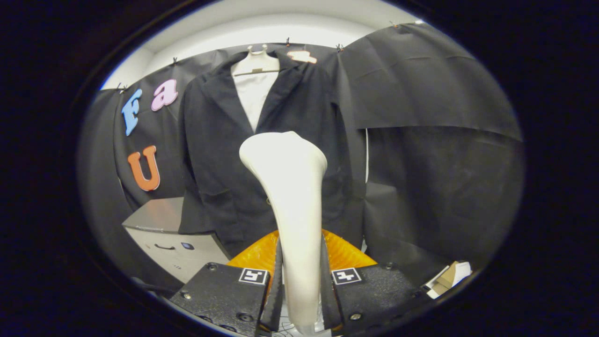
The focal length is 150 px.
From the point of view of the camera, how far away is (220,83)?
25.1 centimetres

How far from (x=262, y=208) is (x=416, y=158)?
0.694 metres

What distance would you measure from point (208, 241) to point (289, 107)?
1.517ft

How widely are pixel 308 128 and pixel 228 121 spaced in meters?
0.179

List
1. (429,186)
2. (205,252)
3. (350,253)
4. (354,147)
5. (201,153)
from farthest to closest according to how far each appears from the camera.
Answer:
(354,147) > (429,186) > (205,252) > (201,153) > (350,253)

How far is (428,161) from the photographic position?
496mm

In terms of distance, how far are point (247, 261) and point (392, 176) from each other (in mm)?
881

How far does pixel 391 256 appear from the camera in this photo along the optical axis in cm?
74.5

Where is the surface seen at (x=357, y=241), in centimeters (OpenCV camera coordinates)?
(42.2, 63.6, 100.3)

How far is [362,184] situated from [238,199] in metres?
0.859

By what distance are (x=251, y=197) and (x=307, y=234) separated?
0.235 meters

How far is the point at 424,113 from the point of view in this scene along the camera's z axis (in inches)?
16.11

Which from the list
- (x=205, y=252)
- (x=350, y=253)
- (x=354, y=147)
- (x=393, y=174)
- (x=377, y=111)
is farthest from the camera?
(x=354, y=147)

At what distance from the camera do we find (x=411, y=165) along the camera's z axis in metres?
0.614

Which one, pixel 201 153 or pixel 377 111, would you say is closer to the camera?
pixel 201 153

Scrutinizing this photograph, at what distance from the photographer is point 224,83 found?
256 millimetres

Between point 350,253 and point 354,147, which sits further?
point 354,147

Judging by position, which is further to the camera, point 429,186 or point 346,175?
point 429,186

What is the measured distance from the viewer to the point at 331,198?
1.210 feet

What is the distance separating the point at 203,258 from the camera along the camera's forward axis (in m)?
0.324

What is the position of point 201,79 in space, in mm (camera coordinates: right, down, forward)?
(-275, -283, 254)

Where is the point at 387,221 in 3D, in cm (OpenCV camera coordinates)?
(54.4, 37.7, 81.6)

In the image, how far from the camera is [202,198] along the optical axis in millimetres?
292
